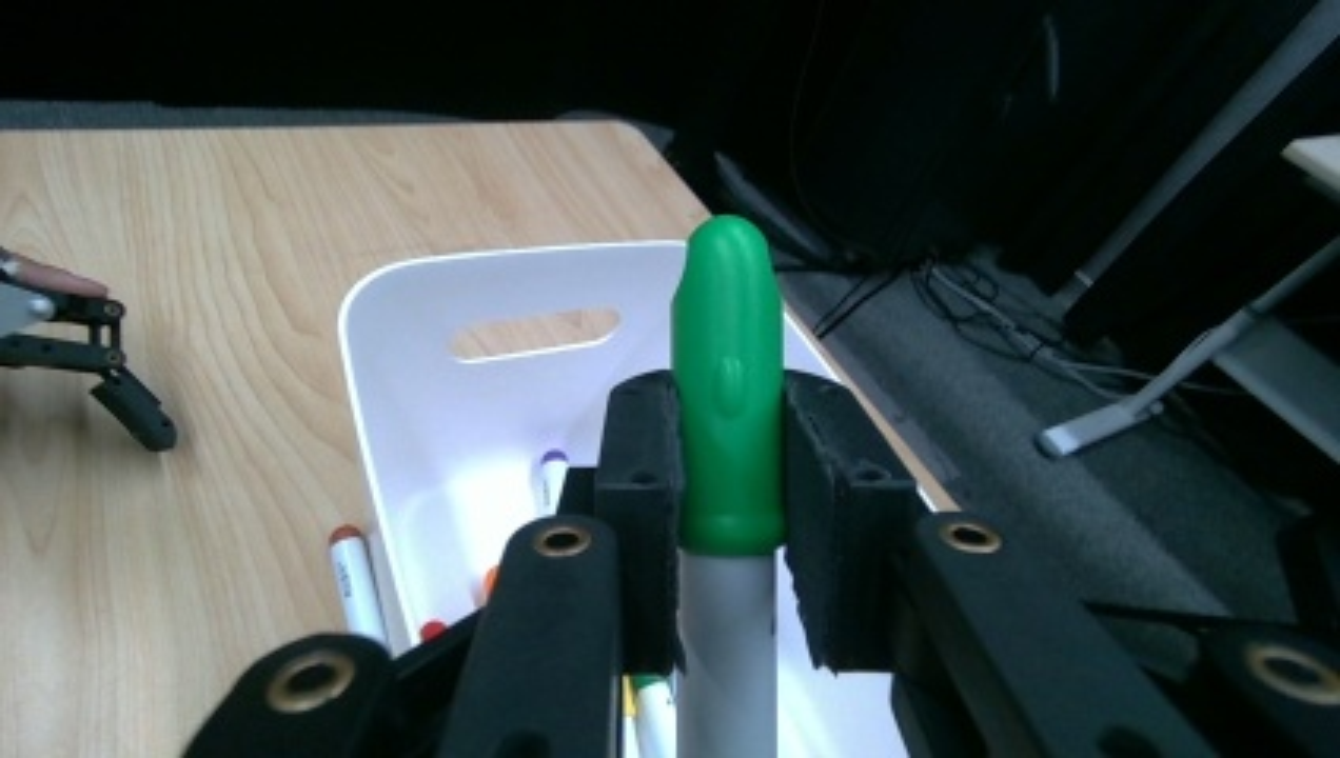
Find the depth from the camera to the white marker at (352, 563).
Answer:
310 mm
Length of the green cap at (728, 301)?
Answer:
52 mm
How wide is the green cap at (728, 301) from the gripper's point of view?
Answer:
15 mm
